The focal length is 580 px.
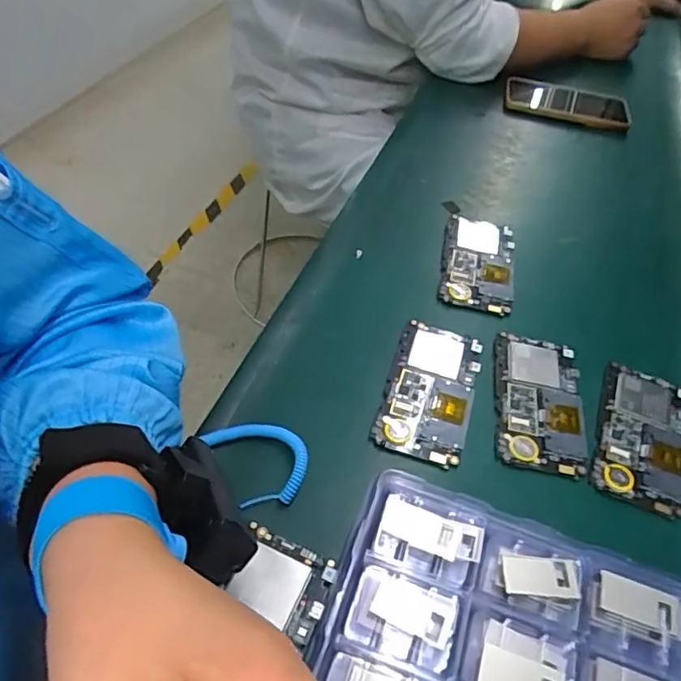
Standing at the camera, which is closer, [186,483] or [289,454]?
[186,483]

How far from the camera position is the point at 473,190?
645mm

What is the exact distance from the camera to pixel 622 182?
0.684 metres

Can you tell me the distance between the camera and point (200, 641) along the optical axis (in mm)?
178

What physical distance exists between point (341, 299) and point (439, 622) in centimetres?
27.9

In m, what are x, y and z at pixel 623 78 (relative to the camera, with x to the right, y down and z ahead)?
(0.420, -0.389, 0.867)

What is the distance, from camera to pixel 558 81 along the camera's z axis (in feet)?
2.728

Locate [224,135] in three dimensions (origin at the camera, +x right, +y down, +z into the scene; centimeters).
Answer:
(-28.6, -50.3, 143.8)

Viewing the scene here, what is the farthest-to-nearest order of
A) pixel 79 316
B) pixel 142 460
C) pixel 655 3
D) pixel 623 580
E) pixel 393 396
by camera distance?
1. pixel 655 3
2. pixel 393 396
3. pixel 623 580
4. pixel 79 316
5. pixel 142 460

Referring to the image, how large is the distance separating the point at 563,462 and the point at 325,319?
21.9 centimetres

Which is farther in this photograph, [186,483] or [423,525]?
[423,525]

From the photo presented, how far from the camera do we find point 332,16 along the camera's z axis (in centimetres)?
80.4

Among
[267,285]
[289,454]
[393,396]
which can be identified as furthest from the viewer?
[267,285]

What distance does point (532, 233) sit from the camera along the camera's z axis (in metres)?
0.600

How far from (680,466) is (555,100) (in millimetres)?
606

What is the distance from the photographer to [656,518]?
40.7 cm

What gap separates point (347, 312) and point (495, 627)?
0.273m

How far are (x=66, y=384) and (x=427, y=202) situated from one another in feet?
1.473

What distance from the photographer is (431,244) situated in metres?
0.576

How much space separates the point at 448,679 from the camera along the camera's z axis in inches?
11.62

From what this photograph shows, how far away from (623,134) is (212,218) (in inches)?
44.71

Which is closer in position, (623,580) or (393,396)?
(623,580)

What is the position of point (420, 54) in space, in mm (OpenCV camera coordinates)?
(109, -390, 799)
